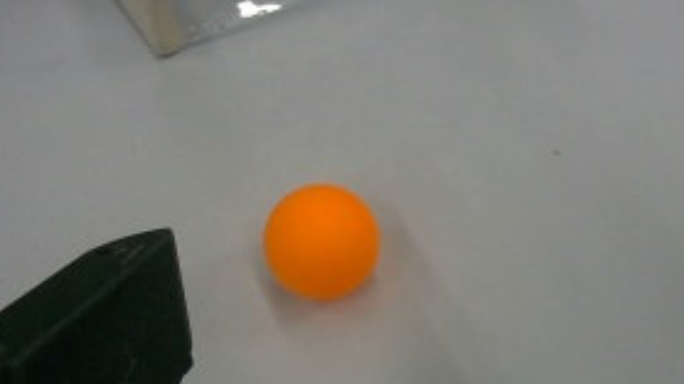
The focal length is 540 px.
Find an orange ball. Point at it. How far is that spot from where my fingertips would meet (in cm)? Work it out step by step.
Where the fingertips would meet: pixel (454, 296), depth ≈ 11.2 cm
Orange ball: pixel (321, 227), depth ≈ 17.3 cm
Forward = object depth − fingertip depth = 17.3 − 11.2 = 6.1 cm
Right of the fingertips ≈ -3.8 cm
Down from the fingertips ≈ -1.8 cm
Straight-line distance = √(forward² + right² + down²) = √(6.1² + (-3.8)² + (-1.8)²) = 7.4 cm
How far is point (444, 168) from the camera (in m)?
0.228
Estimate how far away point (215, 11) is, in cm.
27.7
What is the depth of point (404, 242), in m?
0.209
